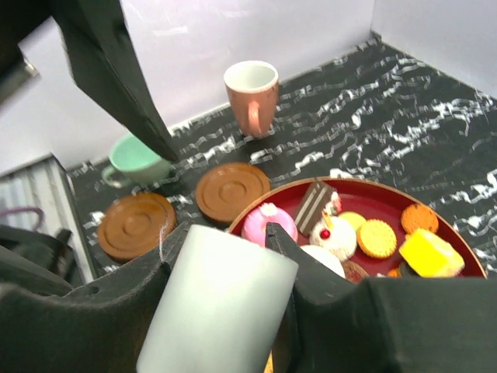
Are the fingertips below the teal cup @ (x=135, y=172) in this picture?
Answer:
Yes.
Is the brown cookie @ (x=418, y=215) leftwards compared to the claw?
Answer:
No.
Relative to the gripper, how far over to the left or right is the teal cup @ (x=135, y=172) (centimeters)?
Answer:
14.5 cm left.
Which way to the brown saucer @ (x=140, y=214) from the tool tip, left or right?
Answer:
Left.
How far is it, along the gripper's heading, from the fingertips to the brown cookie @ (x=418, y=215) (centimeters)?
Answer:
15.9 cm.
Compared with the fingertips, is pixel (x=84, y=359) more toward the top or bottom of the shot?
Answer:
Bottom.
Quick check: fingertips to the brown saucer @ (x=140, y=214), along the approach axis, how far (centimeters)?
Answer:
20.4 cm.
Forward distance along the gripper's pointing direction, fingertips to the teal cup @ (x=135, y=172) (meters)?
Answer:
0.242 m.
